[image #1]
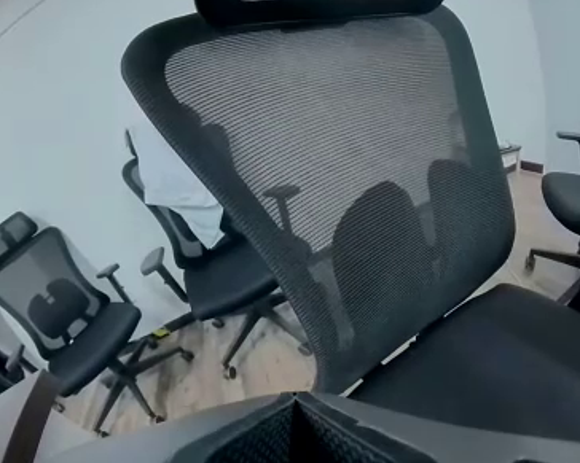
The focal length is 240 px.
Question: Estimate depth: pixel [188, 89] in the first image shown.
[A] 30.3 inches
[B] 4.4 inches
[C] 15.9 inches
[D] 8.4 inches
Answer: [D] 8.4 inches

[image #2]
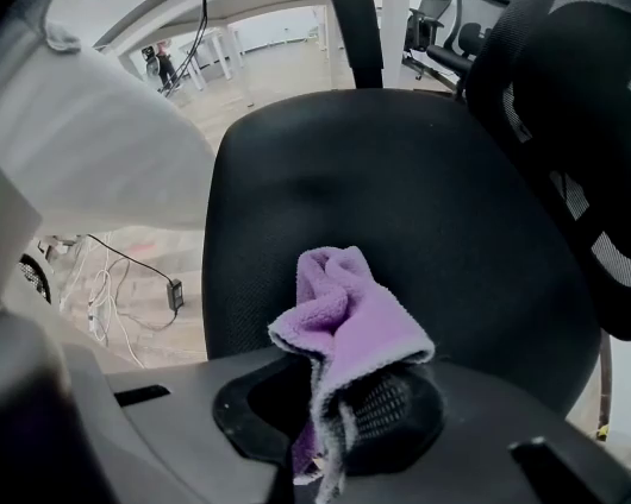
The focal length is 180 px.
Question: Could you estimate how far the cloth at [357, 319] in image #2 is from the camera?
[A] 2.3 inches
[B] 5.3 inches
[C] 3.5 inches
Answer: [C] 3.5 inches

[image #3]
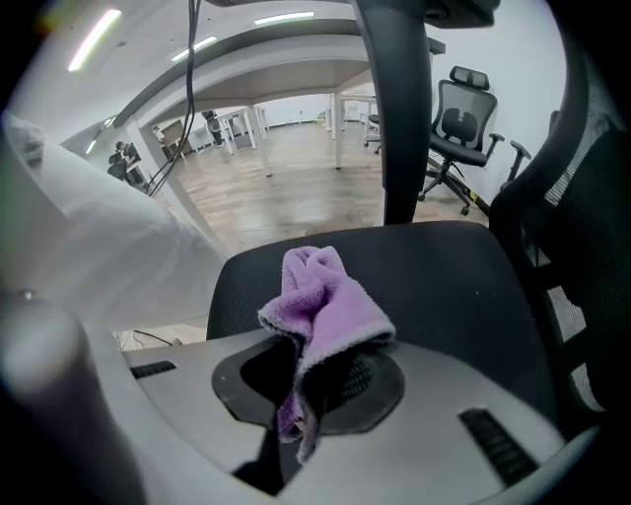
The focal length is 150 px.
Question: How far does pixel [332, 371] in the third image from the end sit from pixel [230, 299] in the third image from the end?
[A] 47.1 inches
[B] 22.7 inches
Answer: [B] 22.7 inches

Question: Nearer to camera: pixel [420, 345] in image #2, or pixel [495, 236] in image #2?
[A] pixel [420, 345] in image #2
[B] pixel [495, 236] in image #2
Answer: [A] pixel [420, 345] in image #2

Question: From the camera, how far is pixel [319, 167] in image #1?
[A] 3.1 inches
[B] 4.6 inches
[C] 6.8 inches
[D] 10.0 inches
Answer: [D] 10.0 inches

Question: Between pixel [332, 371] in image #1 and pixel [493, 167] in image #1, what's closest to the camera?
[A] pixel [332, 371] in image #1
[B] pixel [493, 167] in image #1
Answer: [A] pixel [332, 371] in image #1

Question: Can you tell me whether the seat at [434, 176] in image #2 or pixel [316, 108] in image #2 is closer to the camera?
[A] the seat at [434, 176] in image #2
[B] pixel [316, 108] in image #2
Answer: [A] the seat at [434, 176] in image #2

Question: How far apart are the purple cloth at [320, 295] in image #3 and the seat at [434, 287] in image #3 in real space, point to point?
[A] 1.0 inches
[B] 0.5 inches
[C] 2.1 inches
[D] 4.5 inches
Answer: [D] 4.5 inches

